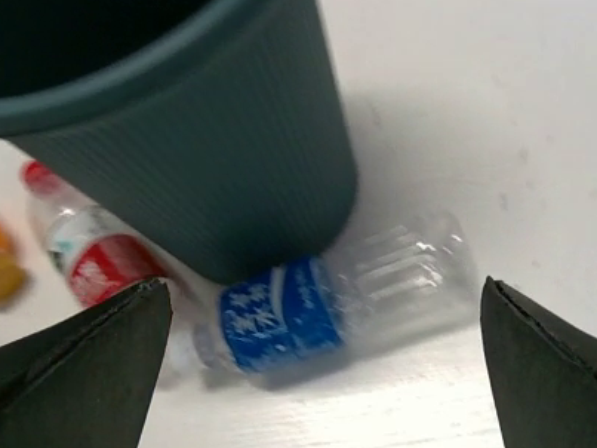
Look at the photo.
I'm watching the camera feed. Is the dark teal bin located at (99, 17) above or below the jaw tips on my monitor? above
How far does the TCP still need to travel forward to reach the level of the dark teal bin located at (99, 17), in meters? 0.281
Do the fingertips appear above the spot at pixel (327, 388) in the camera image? yes
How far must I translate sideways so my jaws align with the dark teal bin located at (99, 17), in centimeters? left by 16.7
